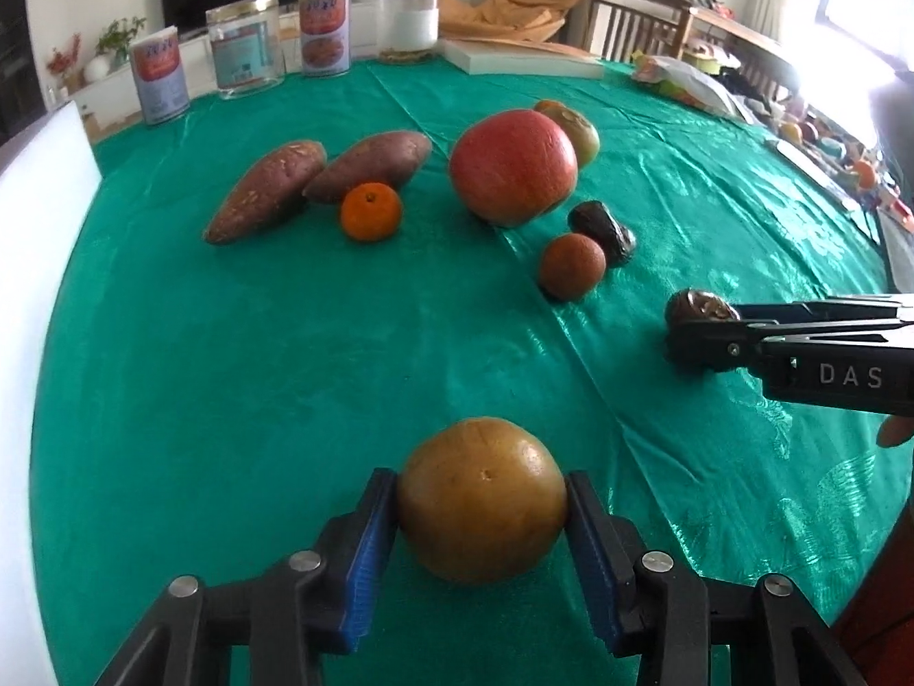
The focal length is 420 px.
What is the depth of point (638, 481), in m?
0.150
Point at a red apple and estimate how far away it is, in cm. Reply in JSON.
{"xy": [511, 166], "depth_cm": 18.6}
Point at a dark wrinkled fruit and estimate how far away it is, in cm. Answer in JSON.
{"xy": [587, 219], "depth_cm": 19.9}
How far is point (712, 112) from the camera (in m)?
0.461
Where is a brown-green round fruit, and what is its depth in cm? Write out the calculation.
Location: (572, 262)
Opposite edges: (548, 244), (592, 288)
Apparent size = √((592 − 548)² + (288 − 244)²) = 62 px
True size ≈ 2.8 cm
Distance from the camera = focal length × true size ÷ apparent size = 420 × 2.8 ÷ 62 = 19.0 cm
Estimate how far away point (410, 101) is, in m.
0.346
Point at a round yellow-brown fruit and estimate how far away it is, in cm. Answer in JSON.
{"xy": [481, 494], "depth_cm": 9.9}
